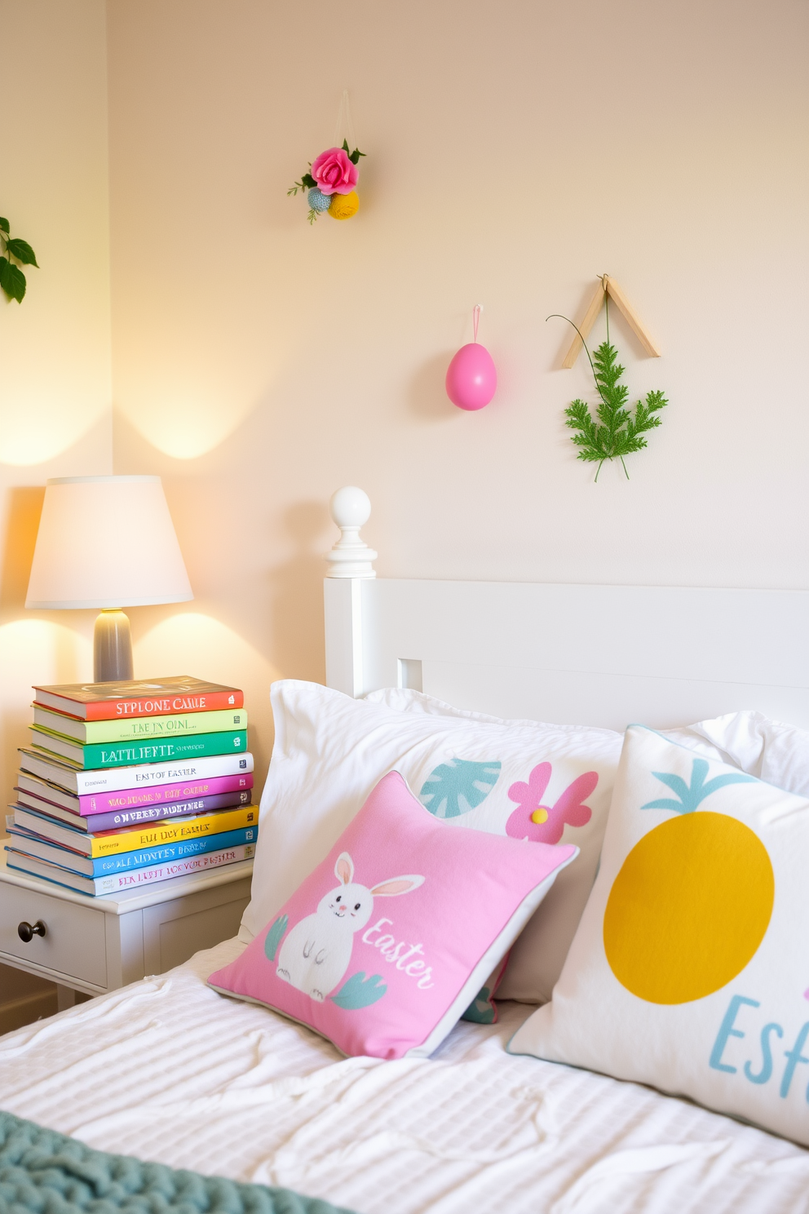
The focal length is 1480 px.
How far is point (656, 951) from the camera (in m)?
1.635
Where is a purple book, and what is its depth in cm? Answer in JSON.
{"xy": [134, 813], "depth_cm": 221.4}
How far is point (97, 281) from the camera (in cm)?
276.3
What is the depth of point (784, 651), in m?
1.944
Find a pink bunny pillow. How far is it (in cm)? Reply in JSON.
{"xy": [395, 929], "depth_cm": 173.8}
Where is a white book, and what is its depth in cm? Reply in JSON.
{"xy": [131, 775], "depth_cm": 222.0}
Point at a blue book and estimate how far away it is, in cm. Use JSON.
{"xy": [125, 857], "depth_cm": 219.4}
